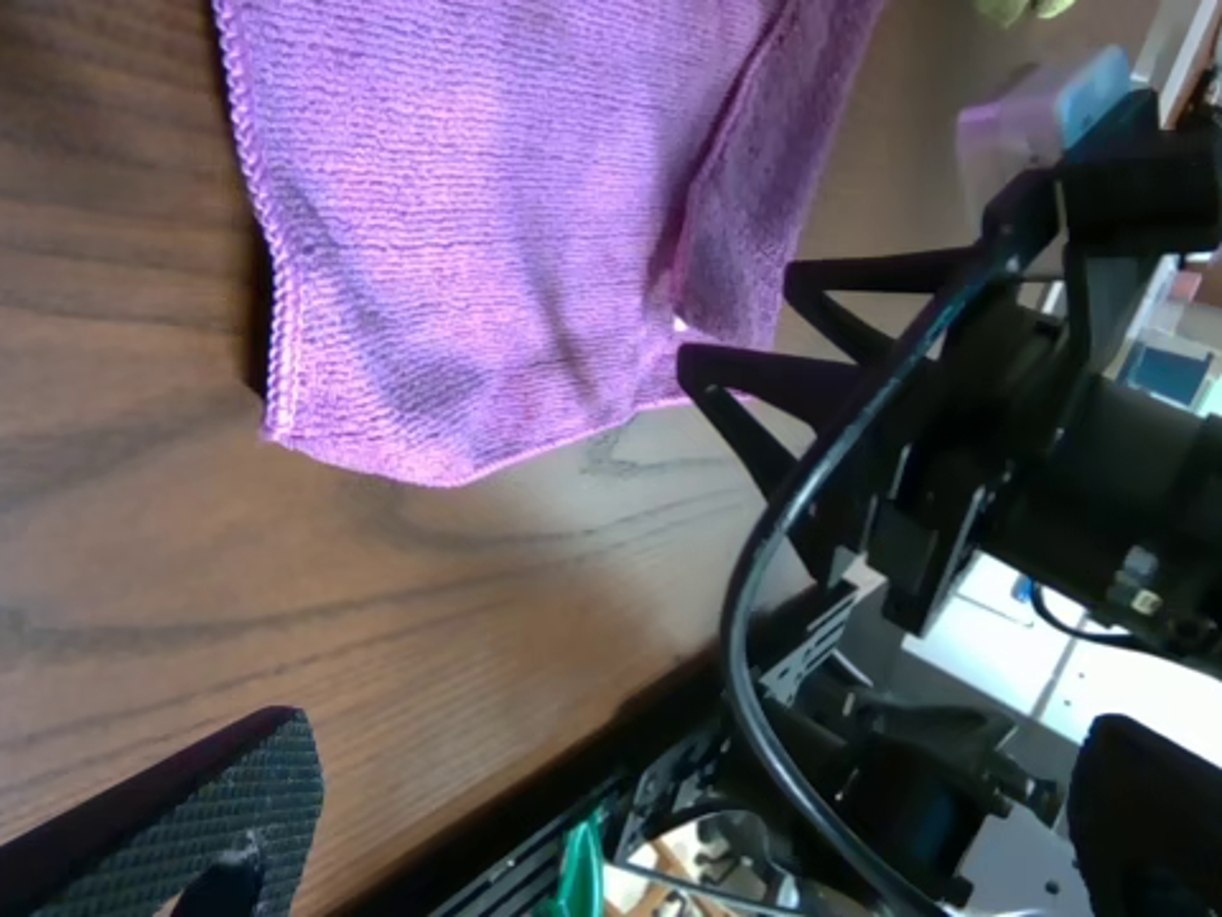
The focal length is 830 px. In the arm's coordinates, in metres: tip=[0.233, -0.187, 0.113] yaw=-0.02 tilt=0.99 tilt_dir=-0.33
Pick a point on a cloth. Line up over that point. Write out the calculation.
Cloth: at (530, 161)
Spot straight below the gripper: (109, 379)
Error right in the picture: about 0.107 m
Error up in the picture: about 0.007 m
Picture right, in the arm's axes = (cos(yaw), sin(yaw)) = (cos(-0.02), sin(-0.02)) = (1.000, -0.020)
Picture up, in the arm's axes = (-sin(yaw), cos(yaw)) = (0.020, 1.000)
Move = error right * picture right + error up * picture up = 0.107 * (1.000, -0.020) + 0.007 * (0.020, 1.000) = (0.107, 0.005) m
Target = tip + move = (0.233, -0.187) + (0.107, 0.005) = (0.340, -0.182) m
Distance to move = sqrt(0.107^2 + 0.005^2) = 0.107 m
Lined up before the move (within 0.02 m)? 0.107 >= 0.02, so no
